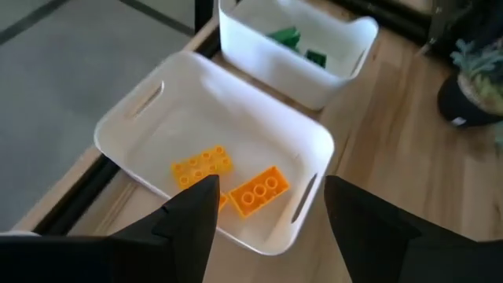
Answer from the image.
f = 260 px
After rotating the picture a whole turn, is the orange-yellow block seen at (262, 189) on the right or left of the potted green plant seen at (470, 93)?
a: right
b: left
b
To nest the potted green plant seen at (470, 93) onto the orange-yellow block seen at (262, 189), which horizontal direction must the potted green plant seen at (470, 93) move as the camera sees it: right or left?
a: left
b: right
a
